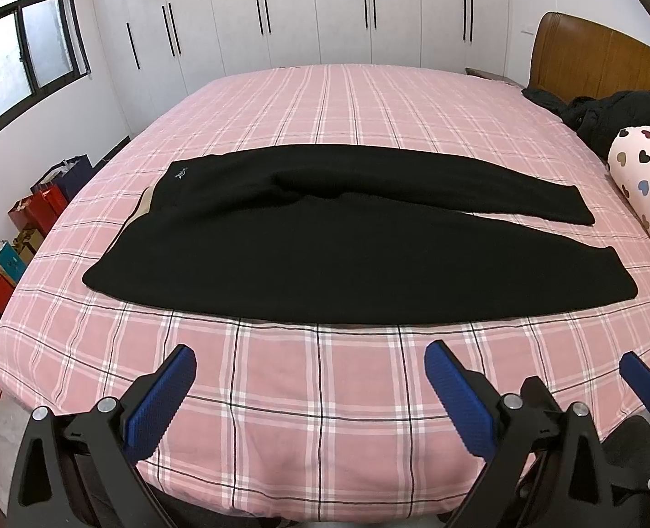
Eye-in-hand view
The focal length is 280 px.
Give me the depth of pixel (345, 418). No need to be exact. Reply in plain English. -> Pixel (345, 418) sits about 230 millimeters away.
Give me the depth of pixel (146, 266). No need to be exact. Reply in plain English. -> Pixel (146, 266) sits about 349 millimeters away.
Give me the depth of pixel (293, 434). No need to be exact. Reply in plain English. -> Pixel (293, 434) sits about 221 millimeters away.
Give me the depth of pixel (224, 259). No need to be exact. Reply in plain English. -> Pixel (224, 259) sits about 353 millimeters away.
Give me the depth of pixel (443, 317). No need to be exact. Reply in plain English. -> Pixel (443, 317) sits about 292 millimeters away.
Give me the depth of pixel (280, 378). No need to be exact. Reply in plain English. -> Pixel (280, 378) sits about 257 millimeters away.
